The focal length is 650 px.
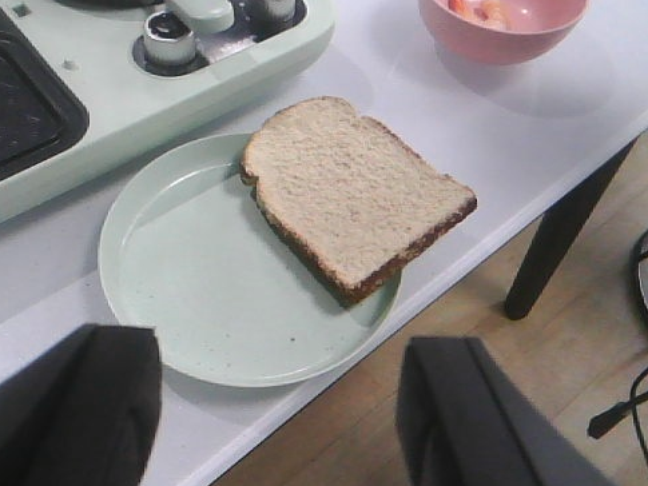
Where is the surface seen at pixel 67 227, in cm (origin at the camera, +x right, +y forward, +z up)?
(-16.5, 41.5, 1.0)

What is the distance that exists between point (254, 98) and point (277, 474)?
2.678 ft

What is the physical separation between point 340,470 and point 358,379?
0.173 meters

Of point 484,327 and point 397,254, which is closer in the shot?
point 397,254

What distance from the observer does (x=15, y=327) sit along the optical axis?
1.228ft

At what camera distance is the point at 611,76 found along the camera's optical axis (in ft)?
1.841

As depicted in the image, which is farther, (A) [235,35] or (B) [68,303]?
(A) [235,35]

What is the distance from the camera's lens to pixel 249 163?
42.5cm

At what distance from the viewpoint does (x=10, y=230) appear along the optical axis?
409 millimetres

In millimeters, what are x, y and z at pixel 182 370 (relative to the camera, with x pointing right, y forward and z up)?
(-77, 357, -70)

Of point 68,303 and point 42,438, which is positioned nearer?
point 42,438

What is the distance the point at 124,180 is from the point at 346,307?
0.175m

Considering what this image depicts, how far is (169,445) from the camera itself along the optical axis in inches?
13.70

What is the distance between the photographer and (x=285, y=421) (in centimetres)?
36.3

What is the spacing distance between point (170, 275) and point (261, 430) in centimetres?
11.0

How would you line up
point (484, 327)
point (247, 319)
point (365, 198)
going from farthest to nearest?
point (484, 327) → point (365, 198) → point (247, 319)

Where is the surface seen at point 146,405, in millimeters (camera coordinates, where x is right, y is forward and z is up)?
(-28, 103, -26)

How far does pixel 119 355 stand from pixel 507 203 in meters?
0.407

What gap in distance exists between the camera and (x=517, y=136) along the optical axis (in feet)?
1.677

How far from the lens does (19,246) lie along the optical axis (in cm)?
40.4

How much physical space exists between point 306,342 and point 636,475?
1038mm

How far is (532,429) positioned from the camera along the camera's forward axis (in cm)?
9.0

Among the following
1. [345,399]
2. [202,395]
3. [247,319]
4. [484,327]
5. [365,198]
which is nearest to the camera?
[202,395]
